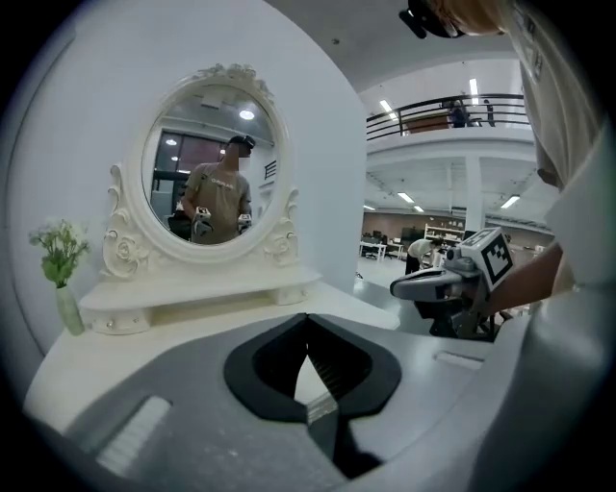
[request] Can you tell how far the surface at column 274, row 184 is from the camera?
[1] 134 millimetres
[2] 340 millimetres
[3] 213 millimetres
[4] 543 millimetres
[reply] [4] 543 millimetres
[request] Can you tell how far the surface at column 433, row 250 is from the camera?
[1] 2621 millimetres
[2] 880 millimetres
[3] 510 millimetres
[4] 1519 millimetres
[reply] [1] 2621 millimetres
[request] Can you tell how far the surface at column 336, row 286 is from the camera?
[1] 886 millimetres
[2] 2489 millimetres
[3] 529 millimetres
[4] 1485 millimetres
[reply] [1] 886 millimetres
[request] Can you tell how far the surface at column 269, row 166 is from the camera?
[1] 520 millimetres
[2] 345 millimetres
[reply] [1] 520 millimetres
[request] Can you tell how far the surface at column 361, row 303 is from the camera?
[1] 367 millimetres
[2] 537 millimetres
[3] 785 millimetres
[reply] [2] 537 millimetres
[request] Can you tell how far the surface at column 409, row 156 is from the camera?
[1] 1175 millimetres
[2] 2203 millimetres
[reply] [2] 2203 millimetres
